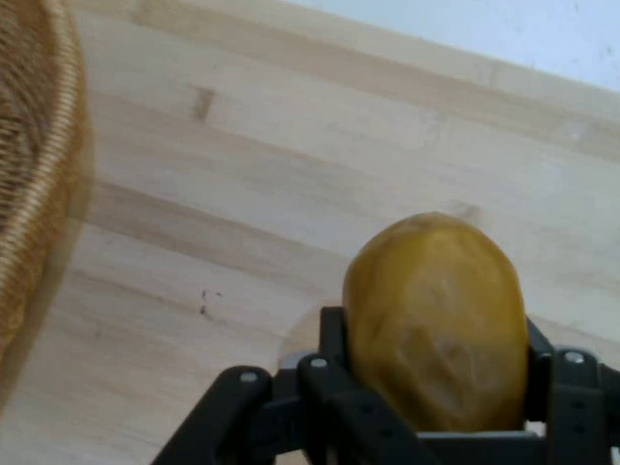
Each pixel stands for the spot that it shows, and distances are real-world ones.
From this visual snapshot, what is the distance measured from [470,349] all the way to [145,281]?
195mm

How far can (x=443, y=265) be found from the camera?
0.153 meters

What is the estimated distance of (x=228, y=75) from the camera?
0.341m

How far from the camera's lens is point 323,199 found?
1.037 feet

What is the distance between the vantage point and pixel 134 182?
317mm

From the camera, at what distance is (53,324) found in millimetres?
289

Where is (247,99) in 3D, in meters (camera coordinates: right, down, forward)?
(-0.035, -0.074, 0.336)

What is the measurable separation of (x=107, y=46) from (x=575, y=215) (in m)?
0.272

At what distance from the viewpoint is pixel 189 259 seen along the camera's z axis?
30.2 centimetres

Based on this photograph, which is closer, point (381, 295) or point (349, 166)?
point (381, 295)

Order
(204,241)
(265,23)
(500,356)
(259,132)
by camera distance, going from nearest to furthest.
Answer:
1. (500,356)
2. (204,241)
3. (259,132)
4. (265,23)

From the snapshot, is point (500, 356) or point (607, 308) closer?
point (500, 356)

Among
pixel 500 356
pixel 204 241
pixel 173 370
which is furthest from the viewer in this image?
pixel 204 241

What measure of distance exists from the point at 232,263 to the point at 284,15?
0.510 feet

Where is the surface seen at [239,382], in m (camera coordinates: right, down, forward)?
(-0.015, 0.032, 0.130)

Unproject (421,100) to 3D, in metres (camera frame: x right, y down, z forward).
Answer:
(0.062, -0.074, 0.339)

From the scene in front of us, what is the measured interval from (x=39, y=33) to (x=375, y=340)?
0.812 ft

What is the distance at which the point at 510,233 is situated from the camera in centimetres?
31.2

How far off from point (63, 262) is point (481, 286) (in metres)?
0.221

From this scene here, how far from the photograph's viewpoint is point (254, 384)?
0.422ft

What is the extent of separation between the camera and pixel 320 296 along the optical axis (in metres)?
0.297

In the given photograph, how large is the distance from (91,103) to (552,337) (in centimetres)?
26.8

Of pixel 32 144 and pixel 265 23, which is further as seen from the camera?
pixel 265 23
